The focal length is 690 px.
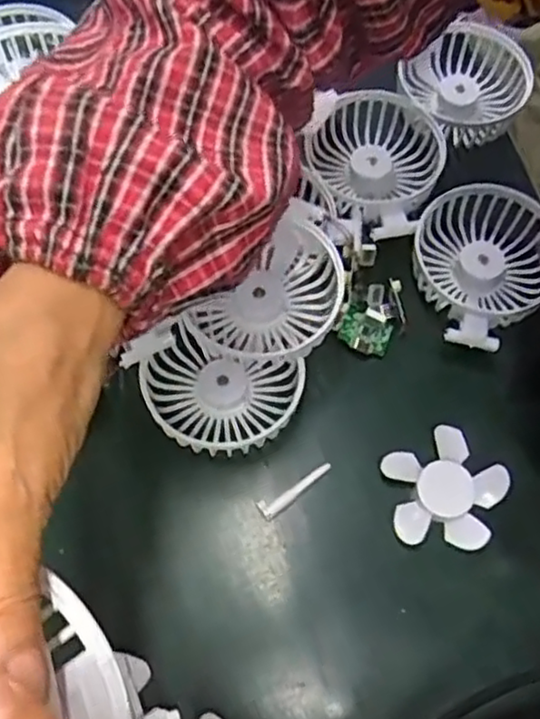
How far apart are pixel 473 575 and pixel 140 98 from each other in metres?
0.29

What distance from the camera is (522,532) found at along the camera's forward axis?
37.0 centimetres

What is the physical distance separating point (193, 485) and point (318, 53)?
0.23m

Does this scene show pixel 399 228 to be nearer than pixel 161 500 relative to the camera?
No

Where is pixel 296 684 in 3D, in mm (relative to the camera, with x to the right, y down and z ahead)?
(13, 165, 345)

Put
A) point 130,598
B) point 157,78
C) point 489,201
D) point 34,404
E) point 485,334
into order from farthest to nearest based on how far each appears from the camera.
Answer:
point 489,201 > point 485,334 > point 130,598 > point 157,78 > point 34,404

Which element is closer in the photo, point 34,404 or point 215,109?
point 34,404

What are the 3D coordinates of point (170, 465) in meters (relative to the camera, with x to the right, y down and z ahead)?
(-0.056, 0.059, 0.384)

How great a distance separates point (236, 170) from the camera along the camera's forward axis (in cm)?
24.8

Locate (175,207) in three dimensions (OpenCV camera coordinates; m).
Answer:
(-0.029, -0.047, 0.214)

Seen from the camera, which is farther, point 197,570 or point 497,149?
point 497,149

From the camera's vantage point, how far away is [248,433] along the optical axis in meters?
0.40

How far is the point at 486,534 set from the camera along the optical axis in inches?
14.37

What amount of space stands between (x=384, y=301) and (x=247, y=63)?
0.627ft

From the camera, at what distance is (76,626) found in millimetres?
215

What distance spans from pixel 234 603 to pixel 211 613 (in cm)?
1.3

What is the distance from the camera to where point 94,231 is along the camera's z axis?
8.05 inches

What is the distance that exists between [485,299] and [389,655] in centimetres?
21.8

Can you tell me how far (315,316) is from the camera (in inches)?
15.35

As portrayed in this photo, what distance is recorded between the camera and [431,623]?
35.8cm

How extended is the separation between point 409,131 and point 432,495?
24.7 centimetres

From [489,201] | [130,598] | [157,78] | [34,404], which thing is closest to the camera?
[34,404]

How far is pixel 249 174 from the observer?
0.810 feet
